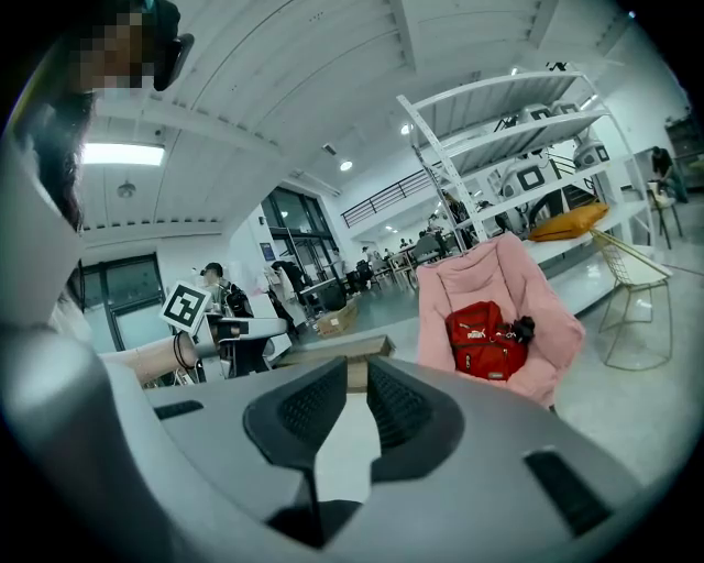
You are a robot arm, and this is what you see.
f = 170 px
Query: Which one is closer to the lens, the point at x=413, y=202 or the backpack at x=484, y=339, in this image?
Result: backpack at x=484, y=339
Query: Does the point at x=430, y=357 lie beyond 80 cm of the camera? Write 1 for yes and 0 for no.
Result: 0
